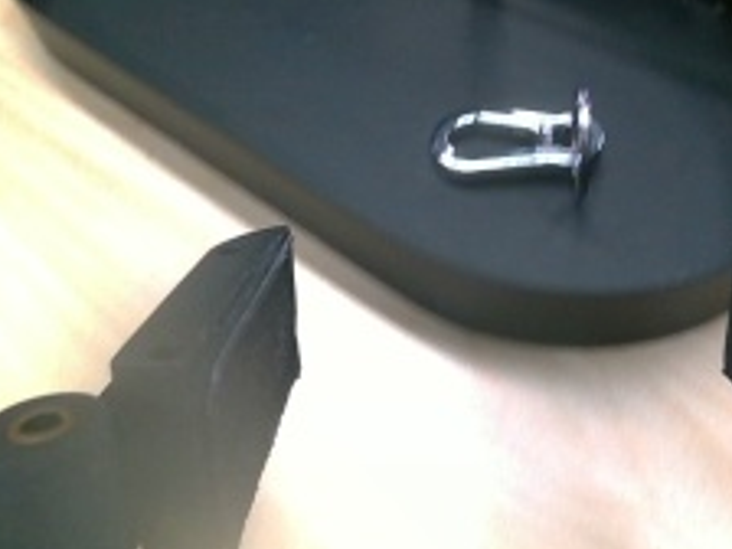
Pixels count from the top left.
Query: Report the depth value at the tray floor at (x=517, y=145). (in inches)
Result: Along the camera's viewing axis, the tray floor at (x=517, y=145) is 8.0 in out.
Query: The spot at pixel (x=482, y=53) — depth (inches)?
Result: The spot at pixel (x=482, y=53) sits 8.9 in from the camera.
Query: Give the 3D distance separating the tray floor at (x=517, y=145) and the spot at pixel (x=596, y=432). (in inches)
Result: distance from the tray floor at (x=517, y=145) to the spot at pixel (x=596, y=432) is roughly 3.4 in
